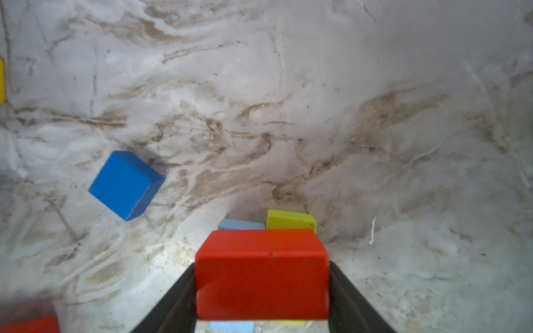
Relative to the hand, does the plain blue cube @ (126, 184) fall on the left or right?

Left.

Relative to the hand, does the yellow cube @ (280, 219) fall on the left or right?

Right.

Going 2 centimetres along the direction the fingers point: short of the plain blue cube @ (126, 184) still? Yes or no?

Yes.

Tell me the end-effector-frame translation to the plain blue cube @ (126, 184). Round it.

Left: 8 centimetres, up: 3 centimetres, forward: 4 centimetres.

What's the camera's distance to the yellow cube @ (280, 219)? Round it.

About 11 centimetres.

